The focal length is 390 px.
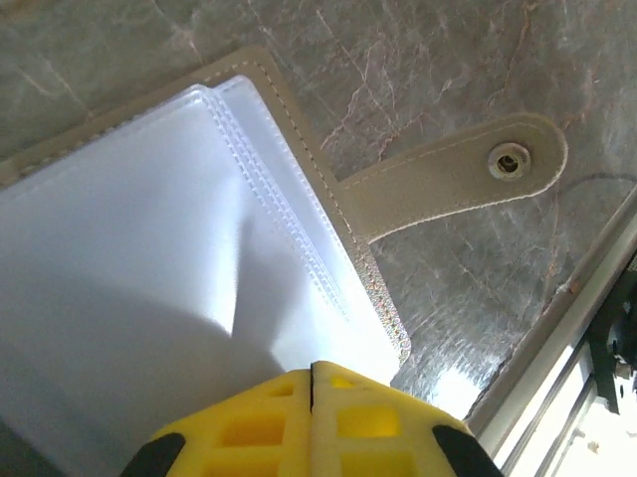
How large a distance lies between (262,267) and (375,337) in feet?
0.151

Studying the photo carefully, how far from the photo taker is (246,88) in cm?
8.8

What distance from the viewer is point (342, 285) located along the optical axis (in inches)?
4.12

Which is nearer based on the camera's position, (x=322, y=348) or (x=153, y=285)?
(x=153, y=285)

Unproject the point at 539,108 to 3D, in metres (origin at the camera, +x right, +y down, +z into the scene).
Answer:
(0.112, -0.065, 0.192)

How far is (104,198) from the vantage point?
69 mm

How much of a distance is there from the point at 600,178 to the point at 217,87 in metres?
0.259

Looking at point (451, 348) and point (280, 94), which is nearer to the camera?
point (280, 94)

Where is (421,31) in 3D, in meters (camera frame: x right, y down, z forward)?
(0.037, -0.072, 0.135)

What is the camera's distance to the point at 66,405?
68 millimetres

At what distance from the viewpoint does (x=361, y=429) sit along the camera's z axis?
0.240 ft

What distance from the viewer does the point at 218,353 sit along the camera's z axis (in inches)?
3.27

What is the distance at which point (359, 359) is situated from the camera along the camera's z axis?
110 millimetres

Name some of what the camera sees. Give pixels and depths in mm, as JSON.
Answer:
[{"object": "card holder", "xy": [149, 248], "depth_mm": 73}]

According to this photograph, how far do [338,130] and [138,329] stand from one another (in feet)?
0.245

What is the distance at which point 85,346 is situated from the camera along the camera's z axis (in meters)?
0.069

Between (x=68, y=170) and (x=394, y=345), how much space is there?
9.9 centimetres
